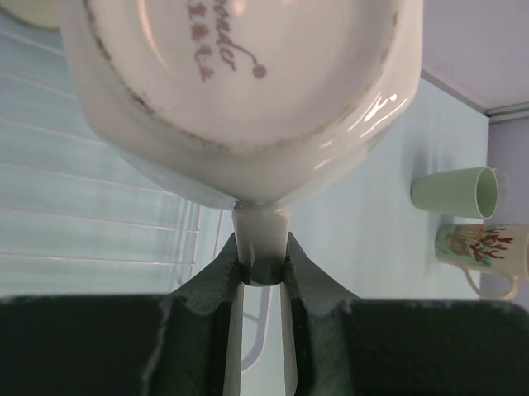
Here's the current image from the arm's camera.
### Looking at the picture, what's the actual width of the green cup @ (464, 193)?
7 centimetres

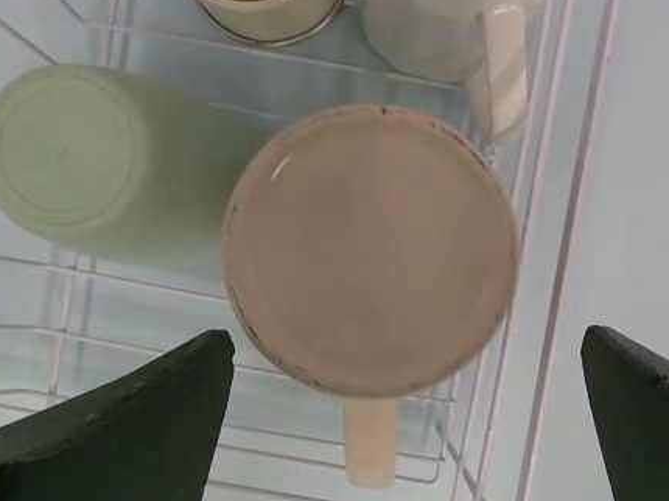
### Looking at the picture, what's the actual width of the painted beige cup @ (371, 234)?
7 centimetres

